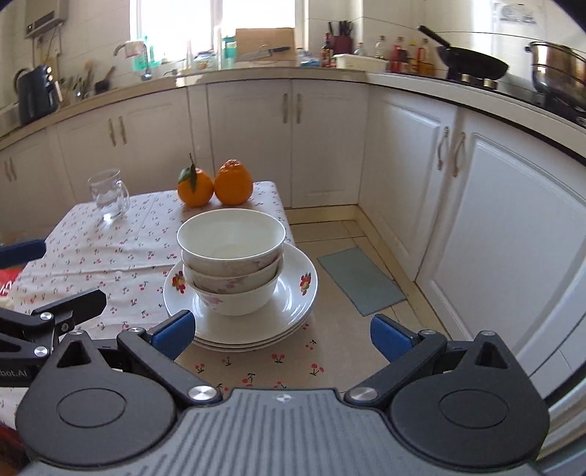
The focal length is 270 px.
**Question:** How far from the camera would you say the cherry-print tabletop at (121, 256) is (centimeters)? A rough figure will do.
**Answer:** The depth is 42 cm.

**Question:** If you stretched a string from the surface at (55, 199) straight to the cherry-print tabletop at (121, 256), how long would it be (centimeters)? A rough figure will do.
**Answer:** It's about 130 cm.

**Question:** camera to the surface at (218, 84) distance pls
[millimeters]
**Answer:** It's 1008 mm away.

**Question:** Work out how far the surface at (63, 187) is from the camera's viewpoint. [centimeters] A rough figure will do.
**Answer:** It's 112 cm away.

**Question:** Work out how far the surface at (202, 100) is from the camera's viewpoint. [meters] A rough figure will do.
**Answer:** 1.04 m.

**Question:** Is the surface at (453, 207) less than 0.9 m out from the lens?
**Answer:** yes

